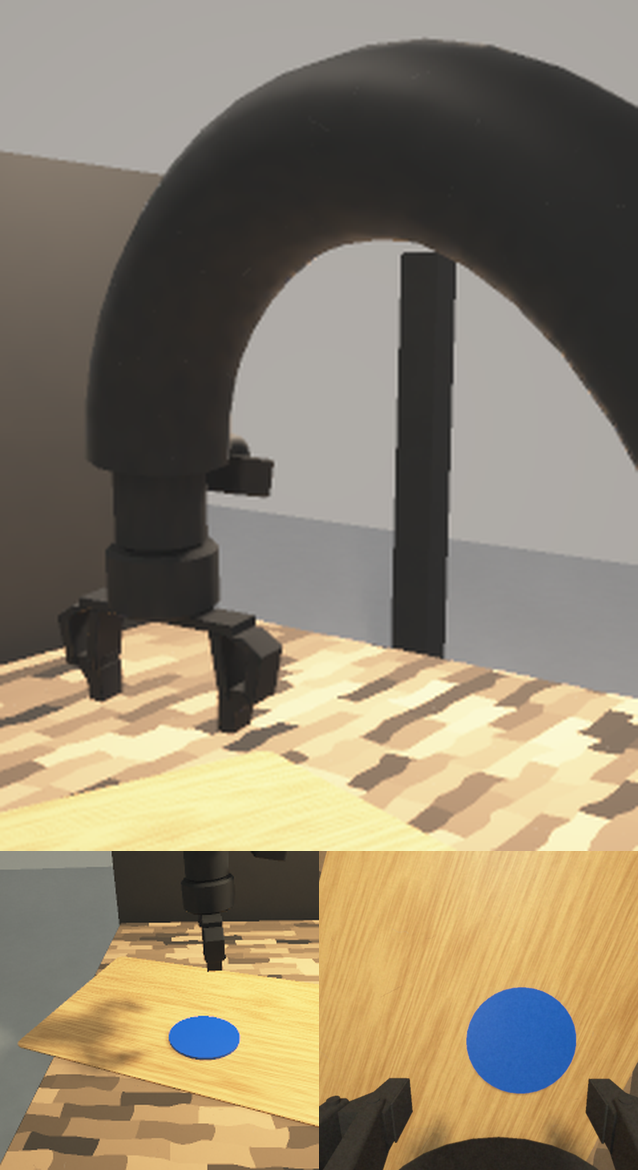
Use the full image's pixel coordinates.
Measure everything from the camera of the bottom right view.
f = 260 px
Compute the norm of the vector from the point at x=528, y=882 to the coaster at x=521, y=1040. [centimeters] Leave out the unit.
13.5
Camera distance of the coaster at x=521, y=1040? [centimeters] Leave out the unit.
23.4
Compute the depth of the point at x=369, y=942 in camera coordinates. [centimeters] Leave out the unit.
23.5
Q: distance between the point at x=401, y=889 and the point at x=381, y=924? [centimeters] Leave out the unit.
3.4
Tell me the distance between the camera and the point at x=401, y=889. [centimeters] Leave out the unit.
22.5
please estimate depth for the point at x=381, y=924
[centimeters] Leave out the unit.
23.1
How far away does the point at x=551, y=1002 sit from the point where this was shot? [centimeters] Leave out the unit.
22.7
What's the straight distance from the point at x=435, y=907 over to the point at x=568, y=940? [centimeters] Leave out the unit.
11.7
